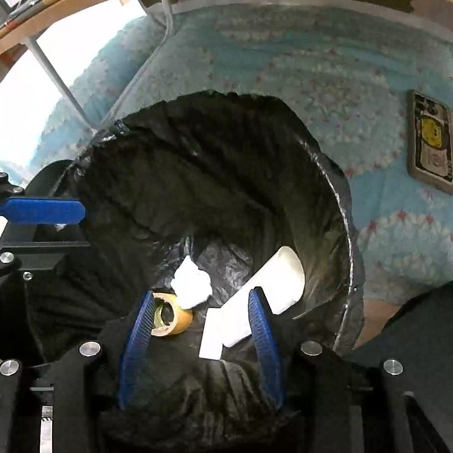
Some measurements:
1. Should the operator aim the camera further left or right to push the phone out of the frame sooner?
left
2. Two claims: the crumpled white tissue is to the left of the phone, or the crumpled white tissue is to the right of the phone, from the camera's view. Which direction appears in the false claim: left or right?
right
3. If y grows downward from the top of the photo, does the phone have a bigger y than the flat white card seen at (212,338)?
no
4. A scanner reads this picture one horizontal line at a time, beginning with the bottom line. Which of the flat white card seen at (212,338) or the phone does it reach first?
the flat white card
